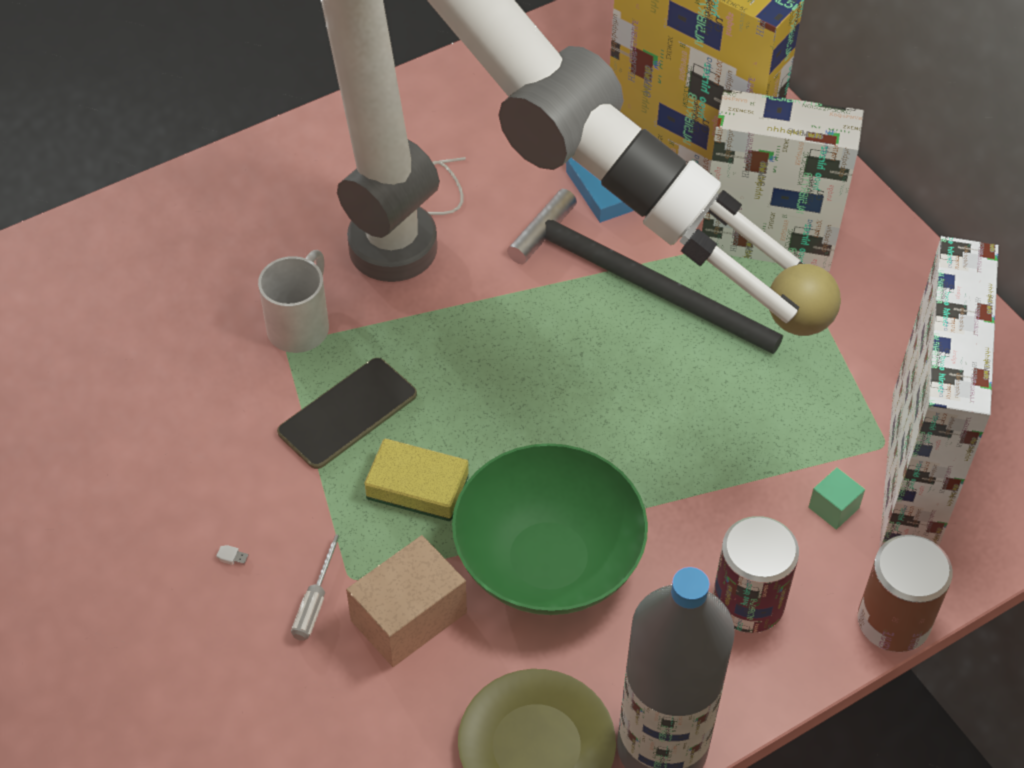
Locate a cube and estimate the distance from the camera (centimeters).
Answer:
(836, 498), 178.7 centimeters

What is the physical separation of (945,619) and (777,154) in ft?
1.735

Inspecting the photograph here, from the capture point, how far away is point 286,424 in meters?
1.877

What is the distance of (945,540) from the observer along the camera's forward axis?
5.915 feet

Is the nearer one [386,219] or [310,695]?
[310,695]

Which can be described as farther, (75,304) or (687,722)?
(75,304)

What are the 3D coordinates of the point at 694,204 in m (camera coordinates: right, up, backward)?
(0.164, 0.162, -1.559)

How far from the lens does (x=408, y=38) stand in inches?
135.89

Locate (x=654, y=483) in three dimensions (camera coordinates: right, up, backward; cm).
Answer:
(15.2, -10.6, -184.3)

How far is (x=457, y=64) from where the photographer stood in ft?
7.296

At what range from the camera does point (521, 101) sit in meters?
1.551

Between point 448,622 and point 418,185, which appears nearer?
point 448,622

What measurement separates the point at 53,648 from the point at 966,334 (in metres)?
0.943

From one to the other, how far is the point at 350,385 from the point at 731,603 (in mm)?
493

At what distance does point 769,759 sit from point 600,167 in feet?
4.120

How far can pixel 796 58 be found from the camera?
217.6cm

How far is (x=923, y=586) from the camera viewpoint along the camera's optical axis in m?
1.644

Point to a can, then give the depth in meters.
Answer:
(756, 572), 1.652 meters

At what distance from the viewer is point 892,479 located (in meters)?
1.778
